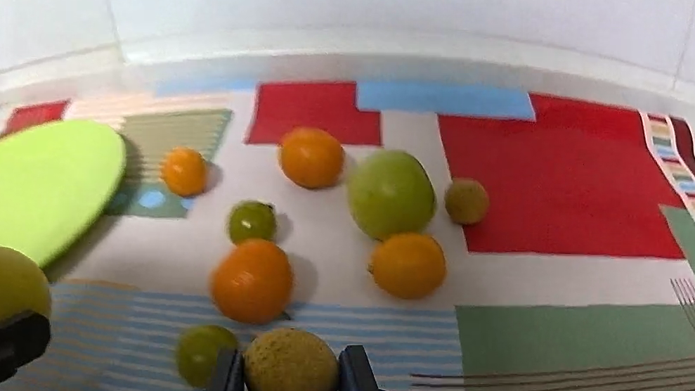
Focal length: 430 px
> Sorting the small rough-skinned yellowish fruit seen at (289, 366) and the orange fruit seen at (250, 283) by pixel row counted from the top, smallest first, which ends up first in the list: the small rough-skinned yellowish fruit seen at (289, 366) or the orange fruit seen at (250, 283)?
the orange fruit
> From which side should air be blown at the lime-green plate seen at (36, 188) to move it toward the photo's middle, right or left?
left
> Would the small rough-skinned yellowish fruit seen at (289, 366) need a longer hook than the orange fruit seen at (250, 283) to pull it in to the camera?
no
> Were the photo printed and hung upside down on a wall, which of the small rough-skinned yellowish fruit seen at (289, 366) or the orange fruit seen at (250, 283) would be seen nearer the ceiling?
the small rough-skinned yellowish fruit
